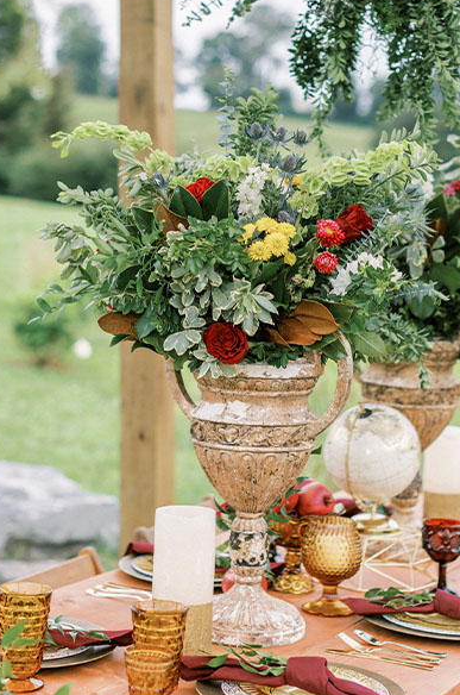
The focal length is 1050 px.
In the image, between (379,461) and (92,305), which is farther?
(379,461)

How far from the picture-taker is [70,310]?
7.90 m

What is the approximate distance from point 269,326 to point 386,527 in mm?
734

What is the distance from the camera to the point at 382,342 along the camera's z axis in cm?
171

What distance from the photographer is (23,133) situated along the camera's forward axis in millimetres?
10255

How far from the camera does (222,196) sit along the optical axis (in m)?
1.57

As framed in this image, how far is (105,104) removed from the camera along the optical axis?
1023 centimetres

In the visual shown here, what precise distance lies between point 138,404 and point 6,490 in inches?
75.8

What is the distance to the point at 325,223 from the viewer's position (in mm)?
1595

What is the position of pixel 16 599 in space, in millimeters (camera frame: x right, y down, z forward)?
(-288, 338, 1434)

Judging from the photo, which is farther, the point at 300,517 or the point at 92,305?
the point at 300,517

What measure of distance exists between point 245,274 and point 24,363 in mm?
7542

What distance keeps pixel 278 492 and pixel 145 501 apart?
1.50 m

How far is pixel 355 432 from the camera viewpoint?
2058mm

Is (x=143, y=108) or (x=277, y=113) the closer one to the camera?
(x=277, y=113)

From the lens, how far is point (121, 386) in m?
3.17

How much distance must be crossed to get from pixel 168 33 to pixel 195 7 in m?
0.96

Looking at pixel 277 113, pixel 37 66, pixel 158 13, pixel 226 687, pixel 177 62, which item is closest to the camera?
pixel 226 687

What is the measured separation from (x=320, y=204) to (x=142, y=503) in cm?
163

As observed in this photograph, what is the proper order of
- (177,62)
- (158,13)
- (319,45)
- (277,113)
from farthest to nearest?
(177,62) → (158,13) → (319,45) → (277,113)

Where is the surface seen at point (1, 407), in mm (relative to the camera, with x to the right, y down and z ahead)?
(-1771, 464, 8211)

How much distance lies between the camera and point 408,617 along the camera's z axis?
1.75 metres

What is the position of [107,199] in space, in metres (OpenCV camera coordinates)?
(-0.19, -0.23, 1.66)
